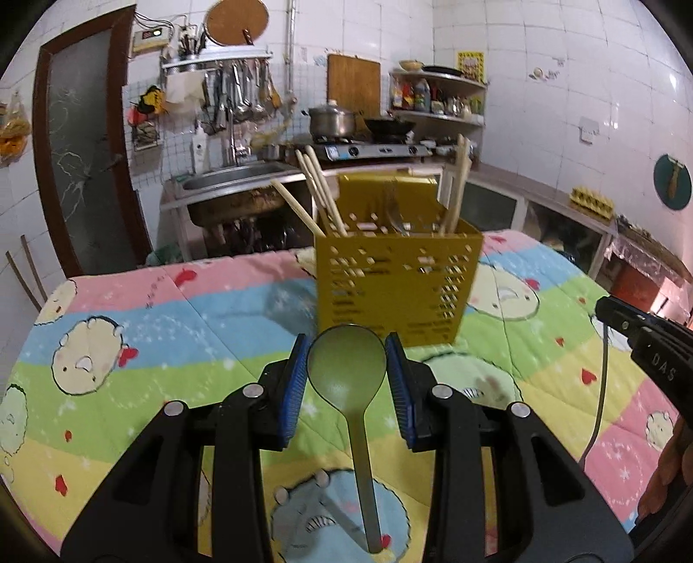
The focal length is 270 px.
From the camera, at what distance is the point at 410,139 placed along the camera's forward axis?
5.033ft

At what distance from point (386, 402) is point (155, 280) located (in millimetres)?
378

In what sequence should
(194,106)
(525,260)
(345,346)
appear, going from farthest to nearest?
(194,106) > (525,260) > (345,346)

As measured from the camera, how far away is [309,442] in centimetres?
18.3

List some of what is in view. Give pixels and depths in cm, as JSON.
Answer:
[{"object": "pot", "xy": [331, 121], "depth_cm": 114.5}, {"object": "green spoon", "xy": [348, 376], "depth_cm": 10.8}, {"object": "sink", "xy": [238, 190], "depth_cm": 87.1}, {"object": "yellow perforated utensil holder", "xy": [396, 287], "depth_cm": 23.4}]

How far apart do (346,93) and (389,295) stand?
1702mm

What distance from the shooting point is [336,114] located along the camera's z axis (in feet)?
3.710

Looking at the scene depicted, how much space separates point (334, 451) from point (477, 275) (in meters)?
0.321

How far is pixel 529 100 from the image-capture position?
1226 millimetres

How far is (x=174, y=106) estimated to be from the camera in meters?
0.863

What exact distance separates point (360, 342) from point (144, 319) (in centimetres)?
32.4

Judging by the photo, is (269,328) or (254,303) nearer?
(269,328)

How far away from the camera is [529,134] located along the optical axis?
1.355 m

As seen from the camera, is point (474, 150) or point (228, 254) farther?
point (474, 150)

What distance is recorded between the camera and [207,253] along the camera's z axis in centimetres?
146.2

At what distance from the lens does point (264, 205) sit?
105.2cm

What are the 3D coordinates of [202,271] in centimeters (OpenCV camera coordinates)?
(-21.8, -0.6, 36.7)

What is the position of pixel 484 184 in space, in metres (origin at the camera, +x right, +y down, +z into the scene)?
(0.775, -0.511, 1.301)
